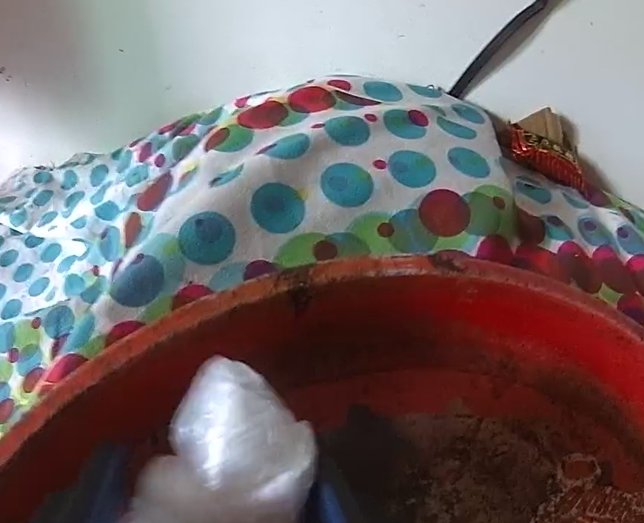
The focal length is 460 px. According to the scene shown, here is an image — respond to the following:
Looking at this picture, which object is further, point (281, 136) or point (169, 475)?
point (281, 136)

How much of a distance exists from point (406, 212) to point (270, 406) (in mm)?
127

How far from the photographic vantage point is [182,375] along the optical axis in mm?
131

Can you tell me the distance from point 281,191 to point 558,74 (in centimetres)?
20.6

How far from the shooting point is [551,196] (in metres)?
0.261

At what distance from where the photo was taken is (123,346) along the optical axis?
0.123 metres

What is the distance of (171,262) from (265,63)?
0.671ft

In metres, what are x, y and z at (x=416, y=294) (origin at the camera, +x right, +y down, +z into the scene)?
(0.033, 0.011, 0.156)

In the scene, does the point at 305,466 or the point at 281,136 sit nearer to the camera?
the point at 305,466

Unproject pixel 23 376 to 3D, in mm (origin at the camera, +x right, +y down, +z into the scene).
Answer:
(-196, 73, 247)

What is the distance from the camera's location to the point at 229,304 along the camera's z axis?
13.5cm

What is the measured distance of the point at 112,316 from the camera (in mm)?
168

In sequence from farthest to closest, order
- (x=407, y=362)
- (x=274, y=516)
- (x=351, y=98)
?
(x=351, y=98) → (x=407, y=362) → (x=274, y=516)

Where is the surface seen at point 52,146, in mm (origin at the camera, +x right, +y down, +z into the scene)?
(-300, -145, 449)

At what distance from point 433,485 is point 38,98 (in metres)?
0.495

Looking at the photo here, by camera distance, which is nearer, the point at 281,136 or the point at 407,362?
the point at 407,362

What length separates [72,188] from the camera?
0.395 metres

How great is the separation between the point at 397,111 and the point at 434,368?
14.7 centimetres

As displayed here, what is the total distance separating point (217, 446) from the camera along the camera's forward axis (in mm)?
105

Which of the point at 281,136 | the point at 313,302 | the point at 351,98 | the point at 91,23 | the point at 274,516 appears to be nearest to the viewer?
the point at 274,516

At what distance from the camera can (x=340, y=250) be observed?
204 mm

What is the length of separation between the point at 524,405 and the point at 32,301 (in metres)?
0.379

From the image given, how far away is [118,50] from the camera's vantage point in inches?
13.29
